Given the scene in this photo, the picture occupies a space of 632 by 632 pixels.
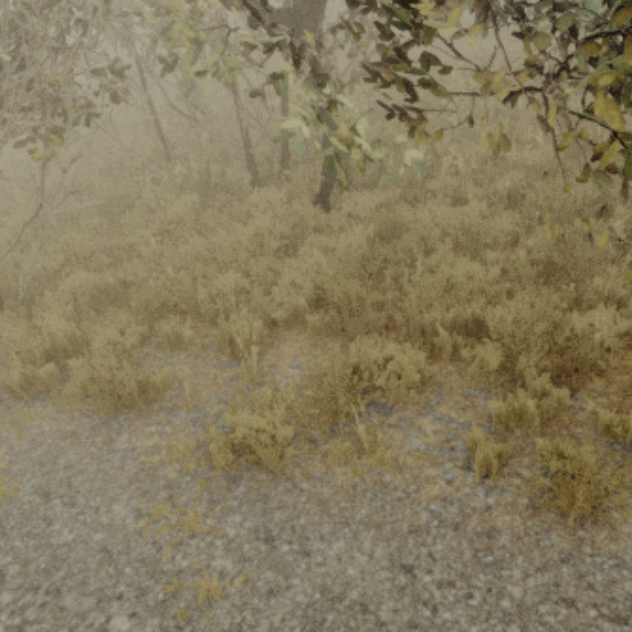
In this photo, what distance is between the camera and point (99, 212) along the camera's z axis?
32.4 ft

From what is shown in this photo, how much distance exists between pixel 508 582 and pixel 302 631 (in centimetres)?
135

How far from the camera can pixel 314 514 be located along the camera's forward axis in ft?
14.4

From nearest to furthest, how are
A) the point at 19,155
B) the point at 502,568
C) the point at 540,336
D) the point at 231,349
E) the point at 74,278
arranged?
the point at 502,568 < the point at 540,336 < the point at 231,349 < the point at 74,278 < the point at 19,155

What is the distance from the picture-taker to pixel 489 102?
1113cm

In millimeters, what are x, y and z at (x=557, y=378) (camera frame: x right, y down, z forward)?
(2182, 576, 5426)

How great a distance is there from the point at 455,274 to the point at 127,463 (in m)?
3.70

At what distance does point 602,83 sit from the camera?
2.77 m

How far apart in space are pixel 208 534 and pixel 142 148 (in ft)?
26.6

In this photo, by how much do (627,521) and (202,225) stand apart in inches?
252

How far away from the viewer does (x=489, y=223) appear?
731cm

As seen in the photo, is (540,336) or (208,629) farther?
(540,336)

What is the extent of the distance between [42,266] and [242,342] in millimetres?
3779

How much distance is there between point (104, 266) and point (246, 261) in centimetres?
221

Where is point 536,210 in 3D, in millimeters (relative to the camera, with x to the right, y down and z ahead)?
(2818, -1325, 7830)

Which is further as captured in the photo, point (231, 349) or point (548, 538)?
point (231, 349)

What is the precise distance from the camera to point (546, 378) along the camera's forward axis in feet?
16.2

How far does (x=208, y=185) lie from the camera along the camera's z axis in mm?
9460

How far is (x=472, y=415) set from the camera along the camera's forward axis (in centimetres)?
503

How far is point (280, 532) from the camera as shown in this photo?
4.28 meters

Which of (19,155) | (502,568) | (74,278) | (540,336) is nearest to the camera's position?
(502,568)

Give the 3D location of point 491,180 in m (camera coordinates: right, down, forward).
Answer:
(2.48, -1.89, 8.71)

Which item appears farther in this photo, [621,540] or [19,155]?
[19,155]
